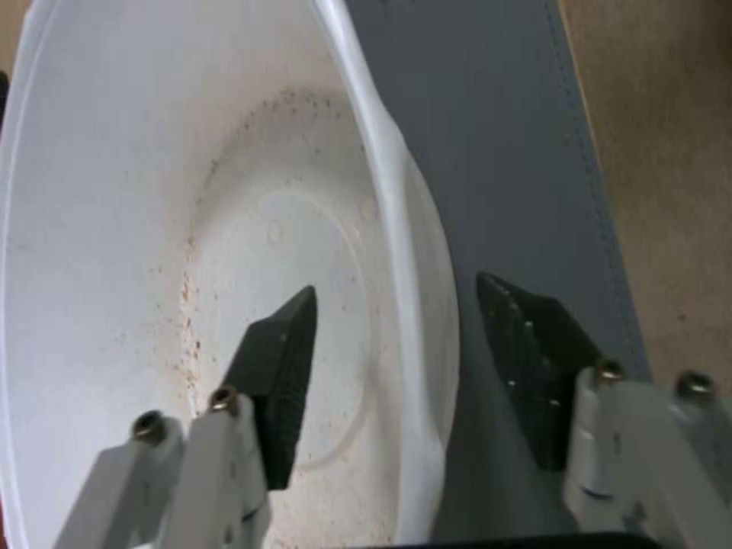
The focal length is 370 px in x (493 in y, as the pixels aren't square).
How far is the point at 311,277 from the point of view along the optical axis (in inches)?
8.05

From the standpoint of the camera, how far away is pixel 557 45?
0.149 metres

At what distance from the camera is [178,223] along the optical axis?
0.222 metres

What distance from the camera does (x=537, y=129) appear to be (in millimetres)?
150

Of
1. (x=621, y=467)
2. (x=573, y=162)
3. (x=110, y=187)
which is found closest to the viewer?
(x=621, y=467)

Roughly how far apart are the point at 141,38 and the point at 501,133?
16.7 cm

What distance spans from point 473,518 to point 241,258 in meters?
0.160

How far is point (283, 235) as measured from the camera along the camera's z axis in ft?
0.686

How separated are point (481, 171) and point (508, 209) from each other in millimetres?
17

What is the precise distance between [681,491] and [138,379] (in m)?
0.245

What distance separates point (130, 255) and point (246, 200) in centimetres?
7.2

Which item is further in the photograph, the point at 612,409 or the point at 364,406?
the point at 364,406

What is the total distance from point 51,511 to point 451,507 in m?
0.197

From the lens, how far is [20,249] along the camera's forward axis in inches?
7.18

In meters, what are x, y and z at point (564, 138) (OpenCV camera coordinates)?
(0.079, -0.041, 0.146)

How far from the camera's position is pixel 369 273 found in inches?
7.52

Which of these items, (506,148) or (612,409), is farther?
(506,148)

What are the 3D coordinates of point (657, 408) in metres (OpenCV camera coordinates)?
(0.059, 0.020, 0.075)

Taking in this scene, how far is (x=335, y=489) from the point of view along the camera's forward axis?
0.205m

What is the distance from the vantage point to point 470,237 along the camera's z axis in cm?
16.7

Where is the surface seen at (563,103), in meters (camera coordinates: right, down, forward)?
(0.078, -0.052, 0.146)

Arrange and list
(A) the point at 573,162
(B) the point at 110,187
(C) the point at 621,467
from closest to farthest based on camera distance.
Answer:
1. (C) the point at 621,467
2. (A) the point at 573,162
3. (B) the point at 110,187

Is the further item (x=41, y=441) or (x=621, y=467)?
(x=41, y=441)
